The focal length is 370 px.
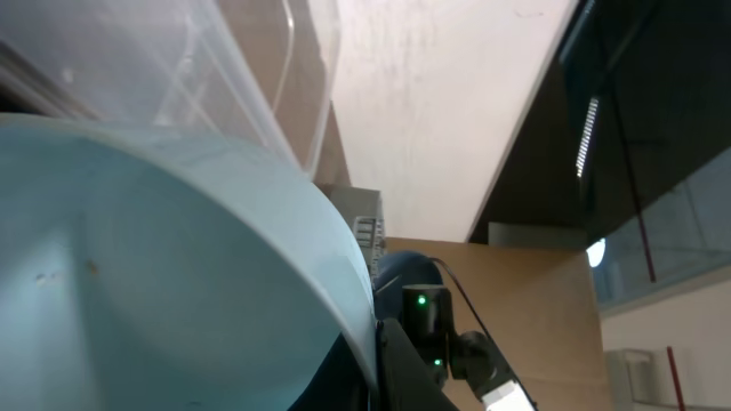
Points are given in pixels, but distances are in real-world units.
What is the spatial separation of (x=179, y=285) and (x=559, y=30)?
58.5 cm

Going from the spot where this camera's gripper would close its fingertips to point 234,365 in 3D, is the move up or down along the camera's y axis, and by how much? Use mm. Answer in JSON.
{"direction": "down", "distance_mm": 24}

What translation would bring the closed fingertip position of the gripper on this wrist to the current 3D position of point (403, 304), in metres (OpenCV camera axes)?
(0.050, 0.103, 0.423)

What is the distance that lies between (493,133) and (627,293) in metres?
1.523

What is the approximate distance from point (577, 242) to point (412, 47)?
100.2cm

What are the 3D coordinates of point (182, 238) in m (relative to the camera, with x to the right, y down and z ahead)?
(-0.059, 0.010, 0.116)

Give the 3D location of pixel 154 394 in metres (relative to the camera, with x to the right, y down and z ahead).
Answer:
(-0.072, 0.064, 0.124)

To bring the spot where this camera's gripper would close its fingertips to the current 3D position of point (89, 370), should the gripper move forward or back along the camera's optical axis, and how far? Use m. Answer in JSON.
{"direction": "forward", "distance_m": 0.020}

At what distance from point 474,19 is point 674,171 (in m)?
1.280

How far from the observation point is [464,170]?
33.92 inches

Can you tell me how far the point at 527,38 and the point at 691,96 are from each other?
38.48 inches

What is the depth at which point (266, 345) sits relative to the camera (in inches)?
5.11

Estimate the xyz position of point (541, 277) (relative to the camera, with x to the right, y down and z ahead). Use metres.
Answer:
(0.521, 0.216, 1.111)

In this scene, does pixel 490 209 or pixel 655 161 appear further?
pixel 655 161

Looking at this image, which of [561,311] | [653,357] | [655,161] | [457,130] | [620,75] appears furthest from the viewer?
[653,357]

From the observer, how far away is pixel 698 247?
144.2 cm

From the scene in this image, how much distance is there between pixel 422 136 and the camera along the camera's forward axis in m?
0.760

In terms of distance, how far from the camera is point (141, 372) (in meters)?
0.124

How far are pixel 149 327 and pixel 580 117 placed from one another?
1432 millimetres

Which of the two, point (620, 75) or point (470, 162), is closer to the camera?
point (470, 162)

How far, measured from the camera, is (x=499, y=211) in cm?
119.6

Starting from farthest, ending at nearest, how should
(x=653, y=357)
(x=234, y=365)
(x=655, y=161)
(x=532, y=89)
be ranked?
(x=653, y=357), (x=655, y=161), (x=532, y=89), (x=234, y=365)

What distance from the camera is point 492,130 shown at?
0.722 metres

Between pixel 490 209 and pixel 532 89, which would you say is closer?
pixel 532 89

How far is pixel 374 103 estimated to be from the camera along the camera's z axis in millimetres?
686

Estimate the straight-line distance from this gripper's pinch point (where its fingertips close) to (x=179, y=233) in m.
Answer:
0.066

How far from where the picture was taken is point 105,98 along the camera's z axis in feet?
0.640
